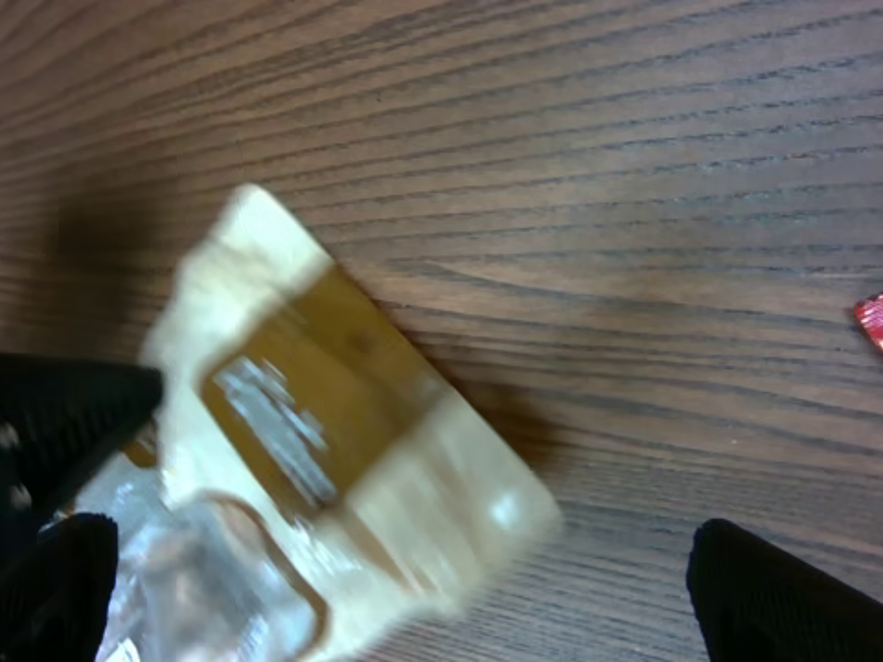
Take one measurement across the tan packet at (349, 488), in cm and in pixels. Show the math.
Actual size ≈ 16.0 cm
Edges: (177, 289), (456, 611)
Size in pixels = √((456 - 177)² + (611 - 289)²) = 426 px
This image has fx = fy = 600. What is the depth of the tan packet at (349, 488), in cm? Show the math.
Depth = focal length × actual size / size in pixels = 600 × 16.0 / 426 = 22.5 cm
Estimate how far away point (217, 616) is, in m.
0.23
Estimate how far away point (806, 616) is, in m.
0.07
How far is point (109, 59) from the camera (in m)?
0.24
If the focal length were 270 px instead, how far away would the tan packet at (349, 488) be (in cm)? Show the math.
Depth = focal length × actual size / size in pixels = 270 × 16.0 / 426 = 10.1 cm
